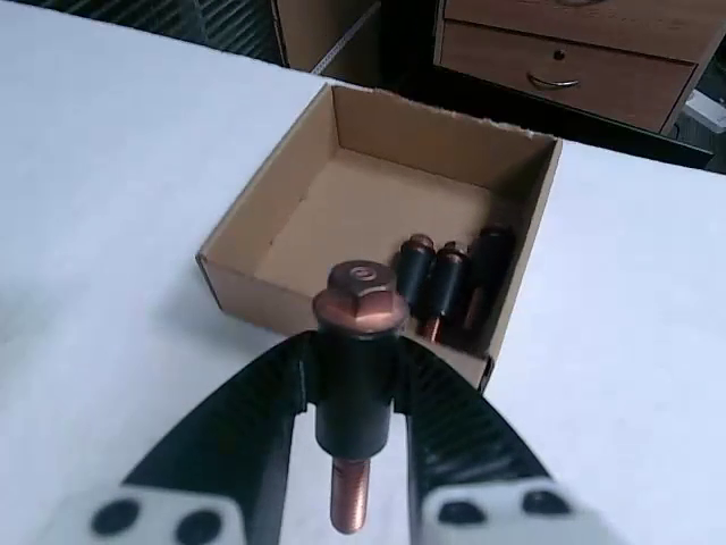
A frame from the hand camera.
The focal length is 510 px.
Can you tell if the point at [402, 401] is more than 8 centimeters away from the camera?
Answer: yes
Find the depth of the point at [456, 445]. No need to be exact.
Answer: roughly 9 centimeters
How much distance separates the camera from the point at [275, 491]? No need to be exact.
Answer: roughly 9 centimeters
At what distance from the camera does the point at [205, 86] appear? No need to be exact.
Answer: roughly 43 centimeters
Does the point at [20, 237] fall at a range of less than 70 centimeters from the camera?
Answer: yes
